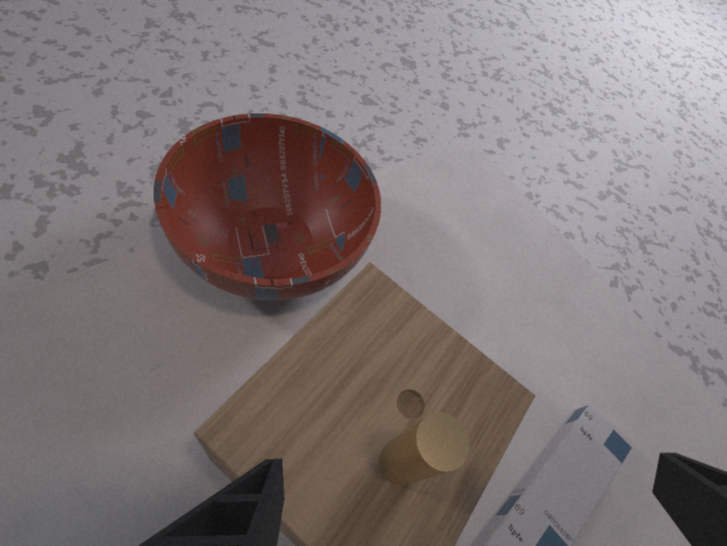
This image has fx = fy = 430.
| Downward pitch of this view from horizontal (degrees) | 57 deg |
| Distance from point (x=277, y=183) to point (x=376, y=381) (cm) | 16.0cm |
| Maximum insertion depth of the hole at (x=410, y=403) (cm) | 0.3cm |
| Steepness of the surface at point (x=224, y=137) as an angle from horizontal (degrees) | 83 deg |
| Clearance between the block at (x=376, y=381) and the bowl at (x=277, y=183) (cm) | 0.9cm |
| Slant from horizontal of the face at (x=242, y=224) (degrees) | 0 deg |
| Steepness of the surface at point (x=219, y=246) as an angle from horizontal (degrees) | 33 deg |
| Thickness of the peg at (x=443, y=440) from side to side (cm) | 1.6cm |
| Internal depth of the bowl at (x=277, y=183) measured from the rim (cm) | 4.7cm |
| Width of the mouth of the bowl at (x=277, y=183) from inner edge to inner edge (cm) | 11.0cm |
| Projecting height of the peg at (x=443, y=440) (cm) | 4.3cm |
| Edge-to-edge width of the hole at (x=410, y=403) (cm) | 1.2cm |
